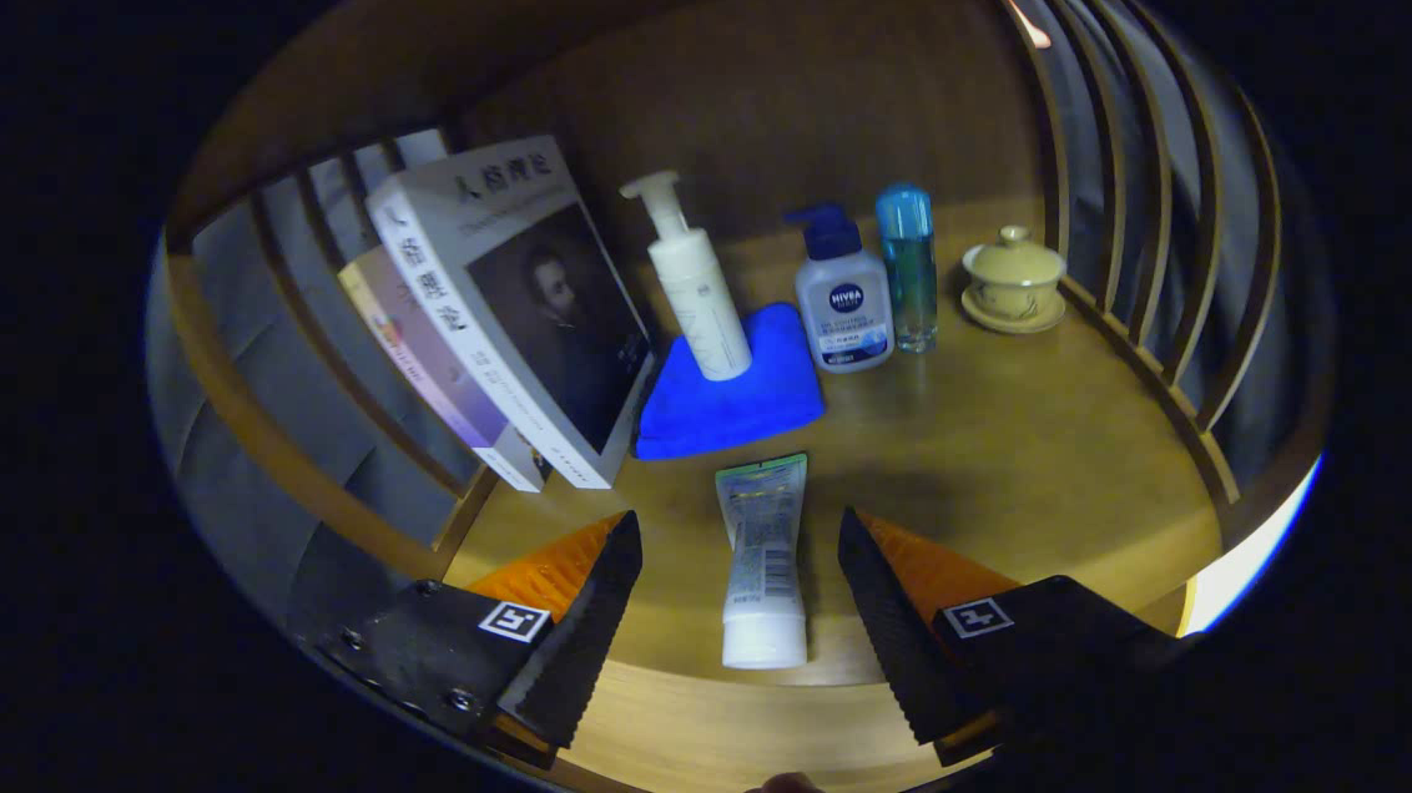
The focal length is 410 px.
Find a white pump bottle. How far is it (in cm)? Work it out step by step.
Position in the image: (695, 282)
Opposite edges: (661, 289), (719, 264)
Size in the image = √((719 − 661)² + (289 − 264)²) = 63 px
Real size ≈ 4.2 cm
Depth = focal length × real size / size in the image = 410 × 4.2 / 63 = 27.3 cm
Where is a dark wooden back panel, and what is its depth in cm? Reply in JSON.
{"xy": [786, 95], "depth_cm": 25.0}
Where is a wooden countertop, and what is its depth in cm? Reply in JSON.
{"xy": [1010, 456], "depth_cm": 19.6}
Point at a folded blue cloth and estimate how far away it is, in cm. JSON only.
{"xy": [736, 394], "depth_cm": 28.0}
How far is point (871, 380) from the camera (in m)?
0.285
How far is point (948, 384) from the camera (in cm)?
25.9
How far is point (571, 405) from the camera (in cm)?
24.5
